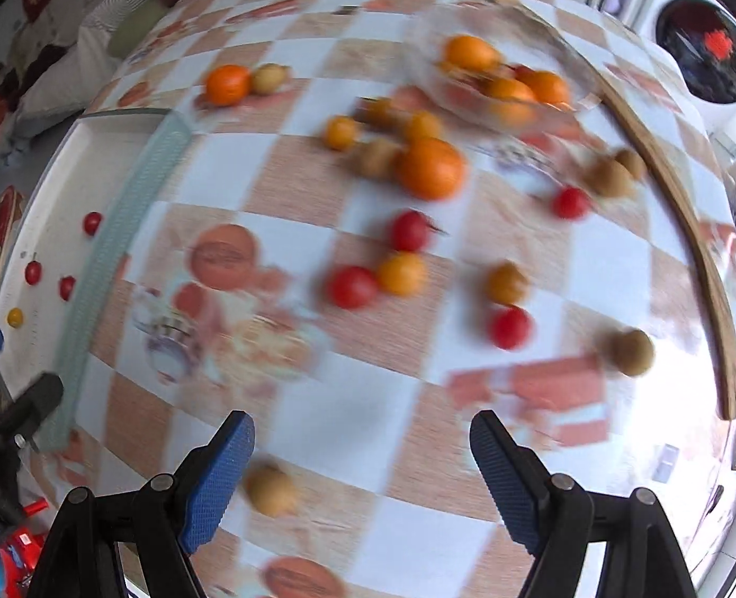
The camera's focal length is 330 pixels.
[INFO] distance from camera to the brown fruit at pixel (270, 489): 13.0 centimeters
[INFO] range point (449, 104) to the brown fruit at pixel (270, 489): 23.1 centimeters
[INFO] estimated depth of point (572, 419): 14.0 centimeters
